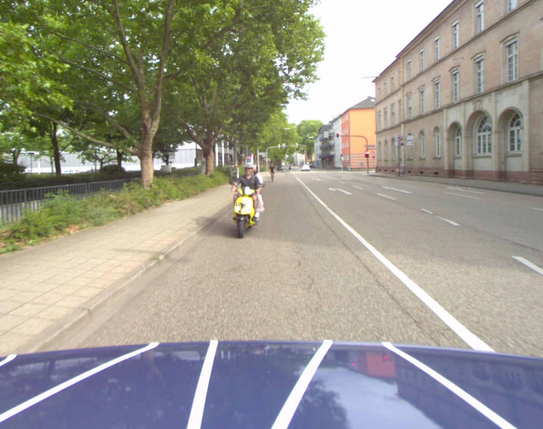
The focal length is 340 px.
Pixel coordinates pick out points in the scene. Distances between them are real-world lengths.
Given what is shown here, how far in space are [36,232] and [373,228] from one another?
7751 millimetres

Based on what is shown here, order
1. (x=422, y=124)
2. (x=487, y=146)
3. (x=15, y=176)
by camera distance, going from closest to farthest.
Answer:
1. (x=15, y=176)
2. (x=487, y=146)
3. (x=422, y=124)

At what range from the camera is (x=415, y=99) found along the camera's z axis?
119ft

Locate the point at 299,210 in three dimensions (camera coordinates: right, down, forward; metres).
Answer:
(0.90, -0.19, 12.93)

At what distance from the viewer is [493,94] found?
2363 cm

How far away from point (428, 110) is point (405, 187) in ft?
52.0

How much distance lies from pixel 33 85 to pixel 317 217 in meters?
8.72

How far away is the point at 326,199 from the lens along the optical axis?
16281 millimetres

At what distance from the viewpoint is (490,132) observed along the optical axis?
1003 inches

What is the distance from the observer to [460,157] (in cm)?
2928

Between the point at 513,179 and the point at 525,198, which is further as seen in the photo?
the point at 513,179

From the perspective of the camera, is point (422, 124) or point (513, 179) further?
point (422, 124)

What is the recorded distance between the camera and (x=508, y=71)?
22412 mm

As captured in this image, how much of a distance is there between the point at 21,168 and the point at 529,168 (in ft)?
86.7

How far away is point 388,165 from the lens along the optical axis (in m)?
47.7

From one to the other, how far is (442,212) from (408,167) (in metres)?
29.7

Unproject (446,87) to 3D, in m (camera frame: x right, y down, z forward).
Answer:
(14.13, -10.74, 29.86)

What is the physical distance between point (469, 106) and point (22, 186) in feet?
96.5

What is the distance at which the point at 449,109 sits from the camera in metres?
29.5

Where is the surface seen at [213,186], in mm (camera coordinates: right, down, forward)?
(-3866, -1809, 21328)

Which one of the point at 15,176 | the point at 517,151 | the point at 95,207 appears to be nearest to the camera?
the point at 95,207

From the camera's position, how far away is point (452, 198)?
1576cm

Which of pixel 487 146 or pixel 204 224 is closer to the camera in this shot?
pixel 204 224
